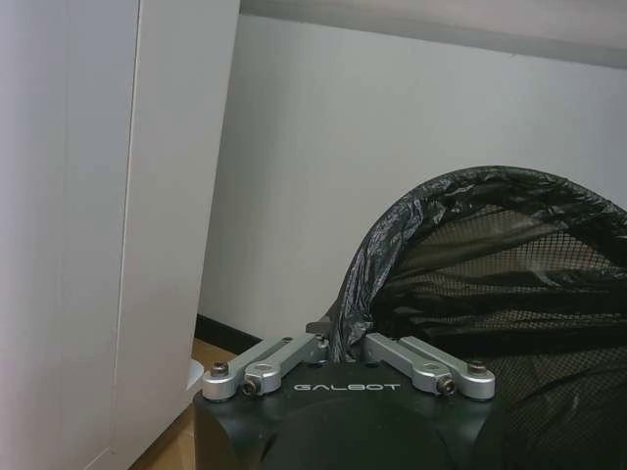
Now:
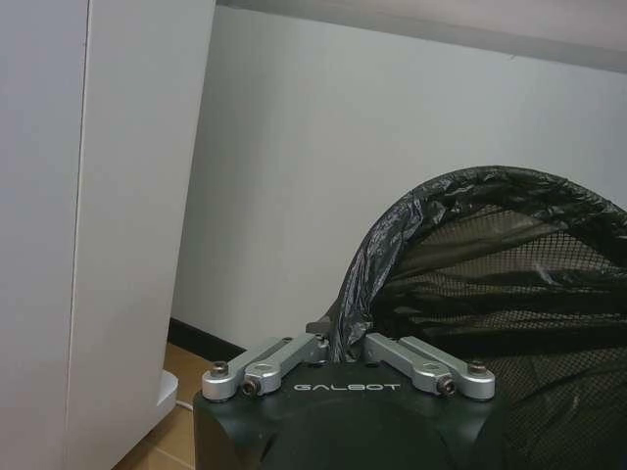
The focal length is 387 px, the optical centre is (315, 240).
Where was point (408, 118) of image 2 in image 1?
[415, 117]
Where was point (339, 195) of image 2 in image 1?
[350, 192]
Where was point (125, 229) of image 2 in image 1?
[158, 229]
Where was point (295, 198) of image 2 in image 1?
[308, 195]
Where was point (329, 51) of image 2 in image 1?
[338, 54]
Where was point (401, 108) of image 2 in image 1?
[408, 107]
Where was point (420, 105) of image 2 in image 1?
[427, 104]
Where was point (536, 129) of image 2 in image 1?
[538, 125]
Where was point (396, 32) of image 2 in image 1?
[402, 35]
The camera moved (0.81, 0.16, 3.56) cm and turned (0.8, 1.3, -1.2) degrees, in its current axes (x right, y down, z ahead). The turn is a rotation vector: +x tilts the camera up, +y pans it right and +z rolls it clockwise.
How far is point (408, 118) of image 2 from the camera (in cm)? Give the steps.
In image 1: (415, 117)
Lens distortion: small
Corrected for the turn = (415, 117) rotated by (-0.8, -1.3, 1.2) degrees = (408, 126)
Disparity in y = 126 - 118 = 8 px, too small to triangulate
Depth: about 61.4 cm
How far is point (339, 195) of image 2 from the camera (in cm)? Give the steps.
In image 1: (350, 192)
Lens distortion: small
Corrected for the turn = (350, 192) rotated by (-0.8, -1.3, 1.2) degrees = (342, 198)
Disparity in x = 342 - 339 = 3 px, too small to triangulate
Depth: about 67.8 cm
